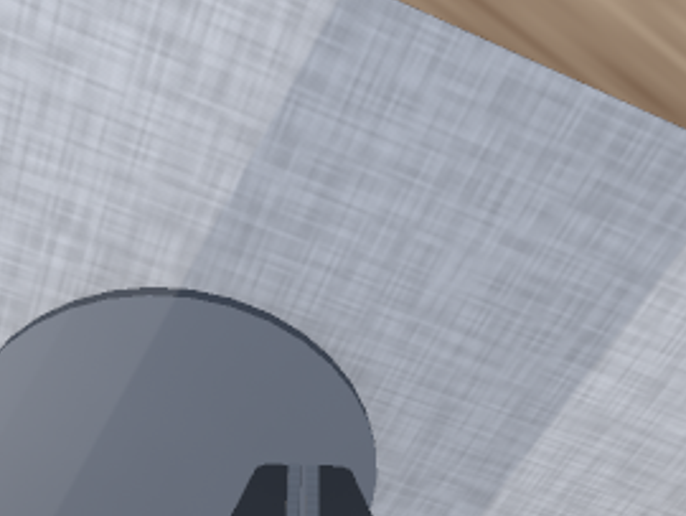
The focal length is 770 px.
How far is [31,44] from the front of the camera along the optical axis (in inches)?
5.58

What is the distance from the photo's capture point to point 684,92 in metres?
0.158

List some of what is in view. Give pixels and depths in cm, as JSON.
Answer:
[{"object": "coaster", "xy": [148, 438], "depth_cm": 17.5}]

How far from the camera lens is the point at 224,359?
0.168m

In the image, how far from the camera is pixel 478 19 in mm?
149

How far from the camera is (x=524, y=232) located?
0.544ft
